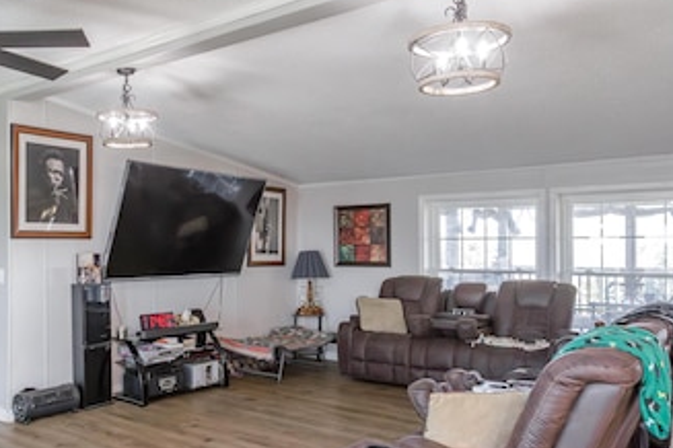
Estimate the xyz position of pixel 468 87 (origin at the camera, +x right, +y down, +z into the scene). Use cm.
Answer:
(54, -59, 289)

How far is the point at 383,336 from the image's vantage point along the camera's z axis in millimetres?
6428

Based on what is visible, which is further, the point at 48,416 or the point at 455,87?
the point at 48,416

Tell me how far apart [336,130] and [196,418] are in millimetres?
2746

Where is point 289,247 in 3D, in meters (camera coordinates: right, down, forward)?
(-0.62, 0.30, 7.80)

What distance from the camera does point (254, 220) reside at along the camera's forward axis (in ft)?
22.6

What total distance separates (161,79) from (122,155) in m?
1.30

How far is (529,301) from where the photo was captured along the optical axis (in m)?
6.27

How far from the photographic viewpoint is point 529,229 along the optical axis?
22.3 ft

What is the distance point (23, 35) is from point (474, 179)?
203 inches

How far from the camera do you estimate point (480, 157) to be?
6339mm

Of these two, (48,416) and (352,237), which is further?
(352,237)

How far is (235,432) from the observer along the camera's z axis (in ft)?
14.8

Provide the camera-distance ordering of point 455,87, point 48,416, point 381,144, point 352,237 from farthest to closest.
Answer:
point 352,237
point 381,144
point 48,416
point 455,87

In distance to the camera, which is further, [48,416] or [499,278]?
[499,278]

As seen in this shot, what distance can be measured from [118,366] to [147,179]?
1.71 meters

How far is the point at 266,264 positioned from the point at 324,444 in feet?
10.8

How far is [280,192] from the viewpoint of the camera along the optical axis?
299 inches

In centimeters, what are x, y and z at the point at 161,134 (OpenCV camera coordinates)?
(-170, -87, 587)

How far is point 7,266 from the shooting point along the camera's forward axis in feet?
14.6

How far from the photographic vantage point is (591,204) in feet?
21.4

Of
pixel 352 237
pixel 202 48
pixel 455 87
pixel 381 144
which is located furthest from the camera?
pixel 352 237

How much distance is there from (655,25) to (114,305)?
14.5ft
